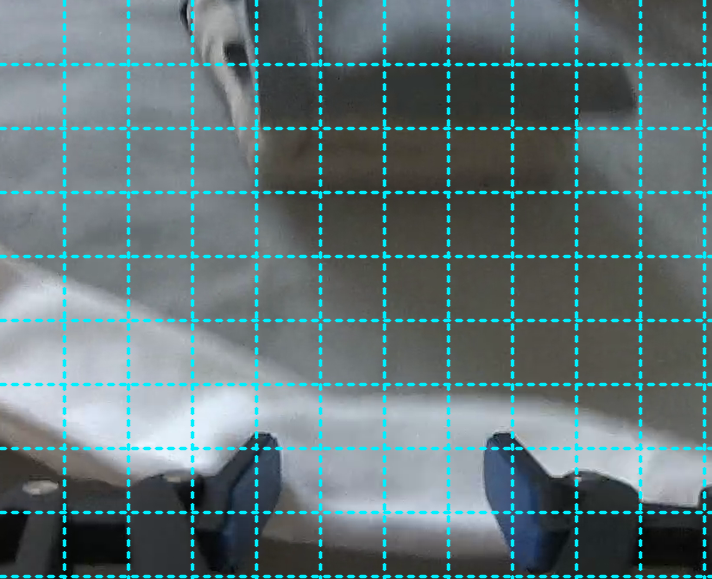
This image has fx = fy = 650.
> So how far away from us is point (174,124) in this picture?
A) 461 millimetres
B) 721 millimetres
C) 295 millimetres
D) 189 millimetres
C)
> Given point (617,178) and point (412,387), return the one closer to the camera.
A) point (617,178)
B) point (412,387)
B)
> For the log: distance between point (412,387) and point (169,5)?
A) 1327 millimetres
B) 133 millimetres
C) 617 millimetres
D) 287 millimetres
D)
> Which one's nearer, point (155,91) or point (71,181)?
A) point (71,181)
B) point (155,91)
A)
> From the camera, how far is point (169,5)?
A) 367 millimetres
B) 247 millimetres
A)
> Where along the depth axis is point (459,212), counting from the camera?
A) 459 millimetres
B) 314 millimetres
B)
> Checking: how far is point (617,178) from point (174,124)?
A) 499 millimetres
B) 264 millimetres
B)
